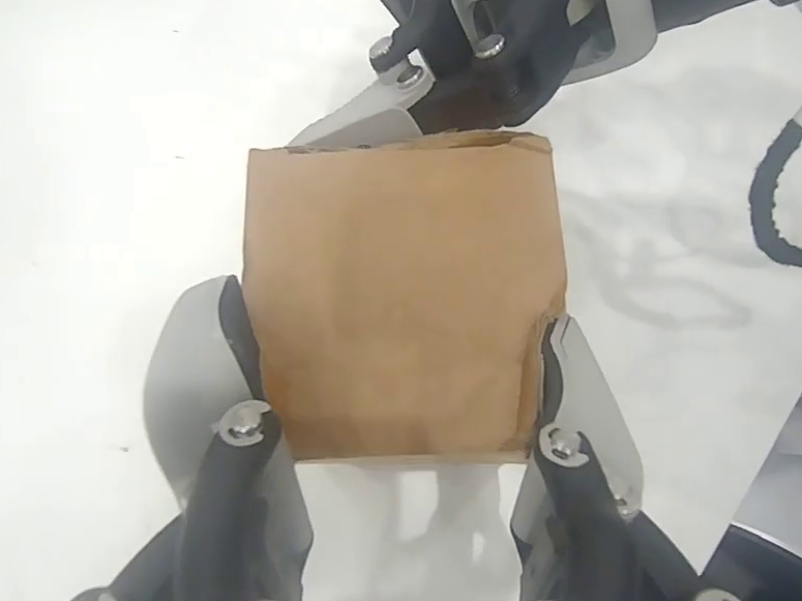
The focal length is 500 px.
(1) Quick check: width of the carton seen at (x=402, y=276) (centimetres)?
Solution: 7.7 cm
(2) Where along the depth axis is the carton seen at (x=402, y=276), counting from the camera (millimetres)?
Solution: 117 mm
